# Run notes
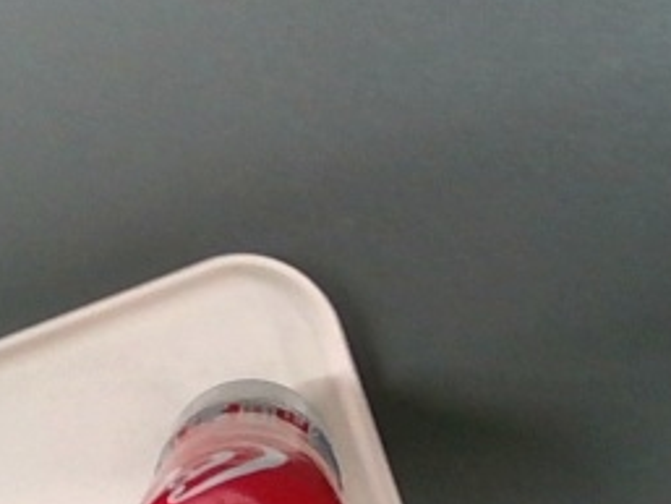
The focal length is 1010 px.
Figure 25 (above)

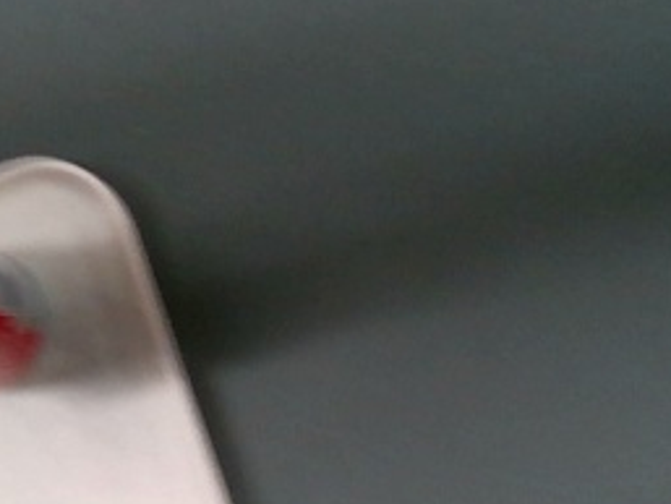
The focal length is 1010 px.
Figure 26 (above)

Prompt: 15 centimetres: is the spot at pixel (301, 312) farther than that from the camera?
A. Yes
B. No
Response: A

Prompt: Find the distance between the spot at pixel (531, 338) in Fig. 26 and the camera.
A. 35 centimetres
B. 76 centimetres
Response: A

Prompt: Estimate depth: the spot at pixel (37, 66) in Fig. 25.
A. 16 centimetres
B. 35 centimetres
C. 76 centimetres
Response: B

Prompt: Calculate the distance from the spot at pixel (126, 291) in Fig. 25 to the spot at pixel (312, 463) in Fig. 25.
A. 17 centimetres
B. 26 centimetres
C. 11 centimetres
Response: A

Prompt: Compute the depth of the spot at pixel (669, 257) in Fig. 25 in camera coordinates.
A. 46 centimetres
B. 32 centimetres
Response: B

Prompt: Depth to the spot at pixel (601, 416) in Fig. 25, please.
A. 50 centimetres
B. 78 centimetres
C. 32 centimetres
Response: C

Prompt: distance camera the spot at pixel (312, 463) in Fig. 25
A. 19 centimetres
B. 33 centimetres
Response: A

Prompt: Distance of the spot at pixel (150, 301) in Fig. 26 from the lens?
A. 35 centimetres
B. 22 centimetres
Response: A

